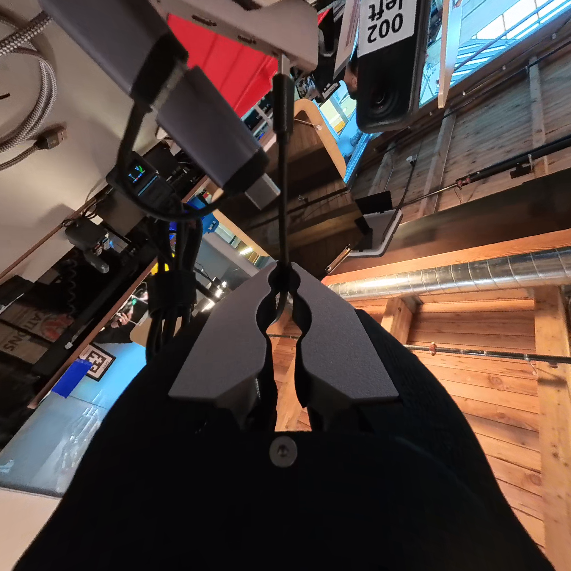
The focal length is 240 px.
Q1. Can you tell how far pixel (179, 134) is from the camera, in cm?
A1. ~6.8 cm

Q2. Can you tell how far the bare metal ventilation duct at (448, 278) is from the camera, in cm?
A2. ~204.8 cm

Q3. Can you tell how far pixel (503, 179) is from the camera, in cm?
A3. ~324.0 cm

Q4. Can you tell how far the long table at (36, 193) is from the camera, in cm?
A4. ~29.0 cm

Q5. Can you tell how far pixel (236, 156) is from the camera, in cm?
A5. ~7.2 cm

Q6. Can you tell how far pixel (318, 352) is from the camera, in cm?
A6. ~7.7 cm

